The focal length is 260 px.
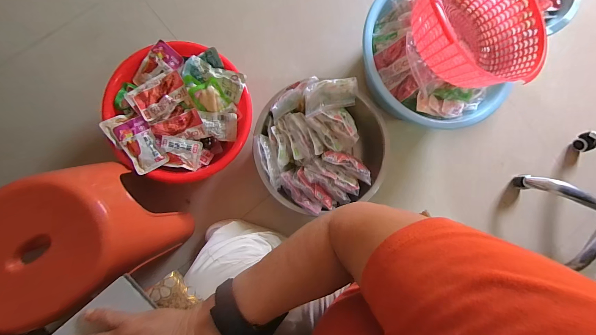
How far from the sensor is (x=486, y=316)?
12.6 centimetres

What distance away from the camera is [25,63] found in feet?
2.203

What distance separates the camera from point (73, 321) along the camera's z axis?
0.281m

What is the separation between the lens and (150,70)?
2.244 feet

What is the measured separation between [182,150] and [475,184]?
919 millimetres

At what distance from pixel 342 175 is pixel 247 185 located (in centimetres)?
44.2

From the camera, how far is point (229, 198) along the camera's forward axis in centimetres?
91.9

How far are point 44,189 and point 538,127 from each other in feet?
4.736

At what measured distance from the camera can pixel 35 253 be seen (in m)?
0.523

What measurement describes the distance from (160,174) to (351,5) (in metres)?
0.785

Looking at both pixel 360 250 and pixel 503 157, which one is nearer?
pixel 360 250

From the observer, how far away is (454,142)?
871 millimetres

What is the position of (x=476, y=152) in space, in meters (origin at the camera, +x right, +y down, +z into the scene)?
(0.593, -0.049, 0.881)

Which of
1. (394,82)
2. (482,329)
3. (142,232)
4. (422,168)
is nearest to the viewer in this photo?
(482,329)

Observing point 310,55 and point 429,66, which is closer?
point 429,66

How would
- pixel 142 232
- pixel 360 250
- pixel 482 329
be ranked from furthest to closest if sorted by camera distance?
1. pixel 142 232
2. pixel 360 250
3. pixel 482 329

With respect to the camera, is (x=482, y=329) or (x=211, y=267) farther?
(x=211, y=267)

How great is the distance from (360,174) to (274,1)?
0.616 meters

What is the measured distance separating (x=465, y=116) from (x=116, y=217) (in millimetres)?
880

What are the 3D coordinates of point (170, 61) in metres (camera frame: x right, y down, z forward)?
(-0.323, -0.267, 0.670)

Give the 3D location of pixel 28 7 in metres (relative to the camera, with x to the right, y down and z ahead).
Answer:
(-0.773, -0.459, 0.759)

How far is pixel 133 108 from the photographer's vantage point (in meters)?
0.652

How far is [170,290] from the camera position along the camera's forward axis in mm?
311
